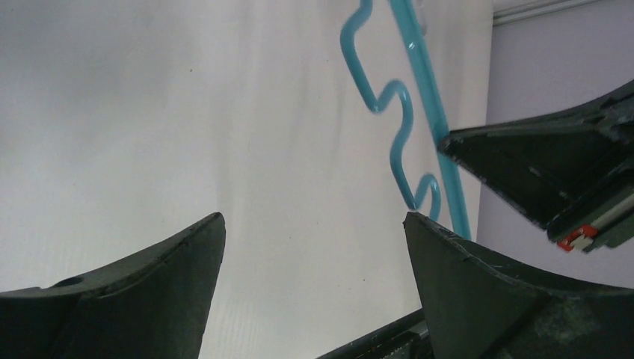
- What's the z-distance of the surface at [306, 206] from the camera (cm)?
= 29.5
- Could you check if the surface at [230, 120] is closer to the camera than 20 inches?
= Yes.
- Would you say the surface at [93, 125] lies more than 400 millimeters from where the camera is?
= No.
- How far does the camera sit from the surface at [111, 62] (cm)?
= 16.9
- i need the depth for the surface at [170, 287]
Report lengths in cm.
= 9.4
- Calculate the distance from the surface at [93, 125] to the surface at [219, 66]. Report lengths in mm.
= 89
